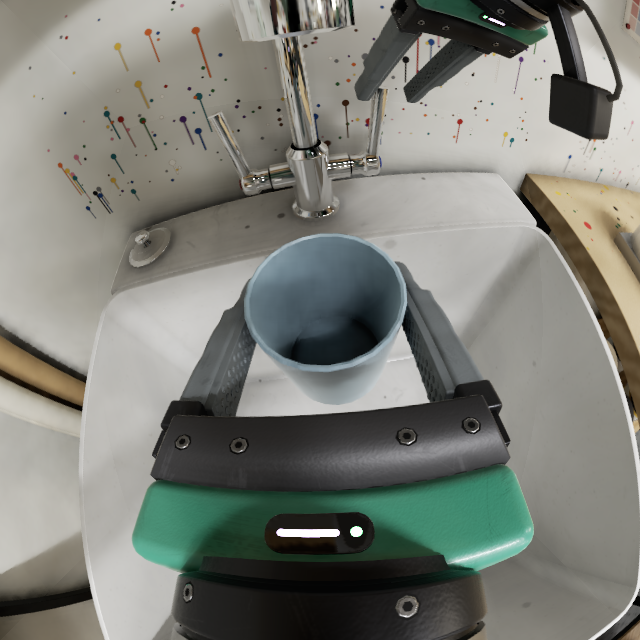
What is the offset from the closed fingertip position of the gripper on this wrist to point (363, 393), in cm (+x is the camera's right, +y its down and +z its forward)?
(2.2, 6.8, 0.0)

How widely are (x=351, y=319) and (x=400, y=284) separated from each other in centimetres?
8.4

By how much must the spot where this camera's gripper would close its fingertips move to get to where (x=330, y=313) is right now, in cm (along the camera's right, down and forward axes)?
(0.3, 1.9, 3.4)

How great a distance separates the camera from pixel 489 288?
37.2 centimetres

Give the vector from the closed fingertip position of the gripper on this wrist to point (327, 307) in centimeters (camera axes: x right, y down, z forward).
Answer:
(0.1, 1.5, 2.7)

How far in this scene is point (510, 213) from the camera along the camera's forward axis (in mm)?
279

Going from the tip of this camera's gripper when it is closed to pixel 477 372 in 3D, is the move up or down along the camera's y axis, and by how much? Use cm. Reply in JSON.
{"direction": "down", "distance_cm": 4.0}

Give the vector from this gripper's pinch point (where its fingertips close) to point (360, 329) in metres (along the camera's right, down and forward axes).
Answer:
(0.024, 0.030, 0.030)

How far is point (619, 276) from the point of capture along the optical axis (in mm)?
218

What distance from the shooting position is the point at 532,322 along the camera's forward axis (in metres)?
0.309

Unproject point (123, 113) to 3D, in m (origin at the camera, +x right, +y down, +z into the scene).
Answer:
(-0.216, -0.227, 0.199)

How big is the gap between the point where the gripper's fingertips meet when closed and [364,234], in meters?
0.136

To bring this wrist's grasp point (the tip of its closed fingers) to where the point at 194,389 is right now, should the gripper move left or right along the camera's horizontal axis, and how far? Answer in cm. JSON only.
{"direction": "left", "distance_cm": 4.7}

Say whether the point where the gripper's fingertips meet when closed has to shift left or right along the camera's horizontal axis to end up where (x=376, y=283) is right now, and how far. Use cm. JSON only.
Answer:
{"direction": "right", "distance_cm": 2.6}

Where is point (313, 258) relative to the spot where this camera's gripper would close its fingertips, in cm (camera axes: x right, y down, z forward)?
(-0.7, -1.0, -1.6)

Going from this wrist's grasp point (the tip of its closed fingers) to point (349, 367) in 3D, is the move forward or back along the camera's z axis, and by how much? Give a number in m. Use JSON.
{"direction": "back", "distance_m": 0.062}

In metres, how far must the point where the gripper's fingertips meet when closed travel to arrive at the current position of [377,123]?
0.175

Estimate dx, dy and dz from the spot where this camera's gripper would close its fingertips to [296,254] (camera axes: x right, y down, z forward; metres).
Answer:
(-0.016, -0.011, -0.023)

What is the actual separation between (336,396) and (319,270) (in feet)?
0.232

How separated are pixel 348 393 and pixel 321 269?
70 millimetres
